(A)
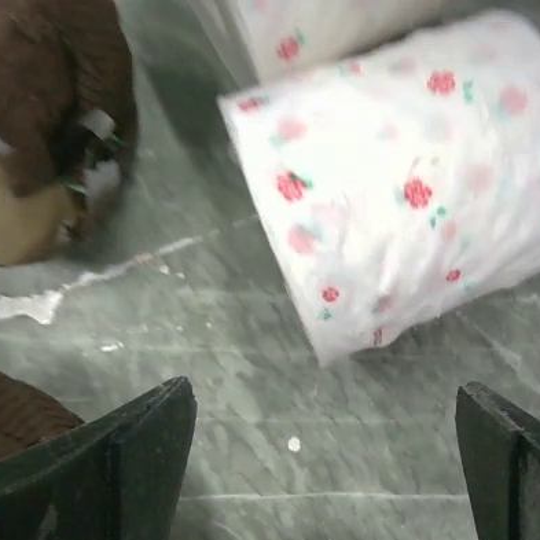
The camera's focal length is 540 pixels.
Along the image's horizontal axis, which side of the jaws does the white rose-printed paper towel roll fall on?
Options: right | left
right
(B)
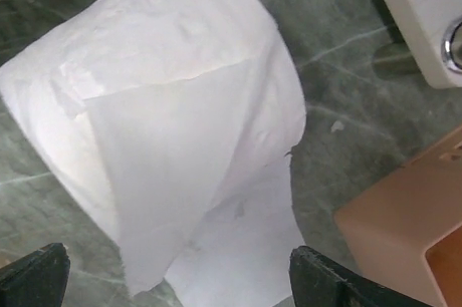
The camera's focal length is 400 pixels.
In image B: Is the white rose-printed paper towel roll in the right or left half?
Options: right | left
left
